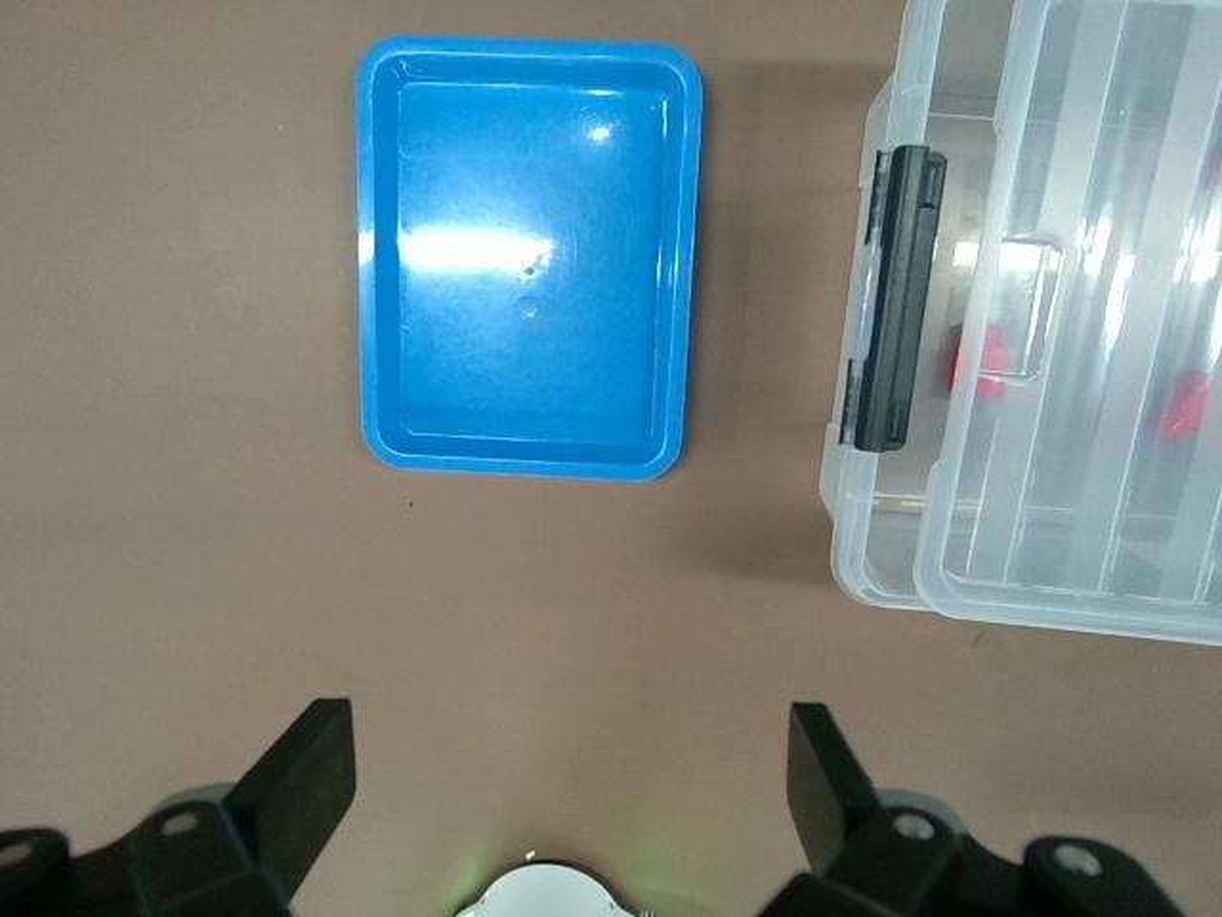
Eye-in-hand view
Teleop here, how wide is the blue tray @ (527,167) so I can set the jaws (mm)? 262
